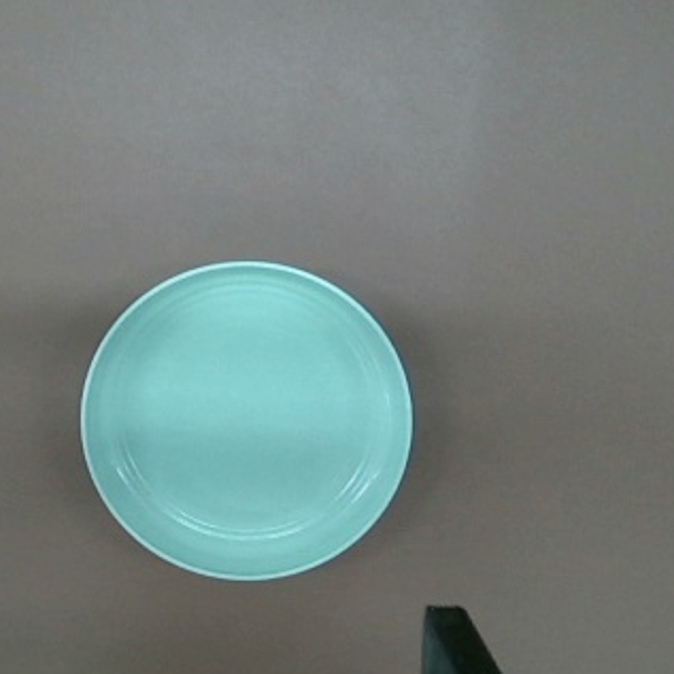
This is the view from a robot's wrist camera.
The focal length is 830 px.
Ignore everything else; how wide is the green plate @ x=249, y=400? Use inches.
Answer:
Just about 7.7 in.
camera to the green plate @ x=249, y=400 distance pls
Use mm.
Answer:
510 mm from the camera.
